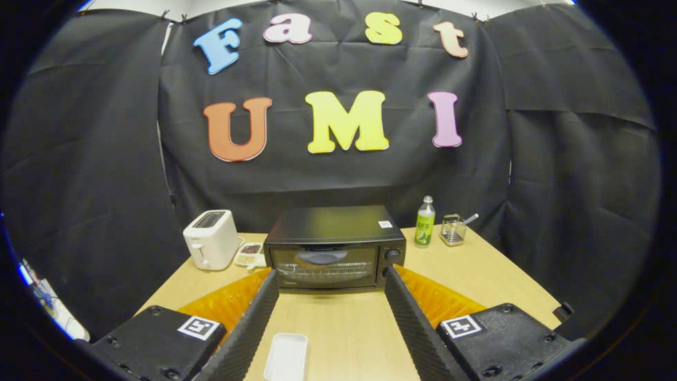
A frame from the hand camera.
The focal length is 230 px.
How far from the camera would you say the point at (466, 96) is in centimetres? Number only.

88.6

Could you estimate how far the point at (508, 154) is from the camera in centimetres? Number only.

93.1

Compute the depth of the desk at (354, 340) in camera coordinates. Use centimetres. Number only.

35.7

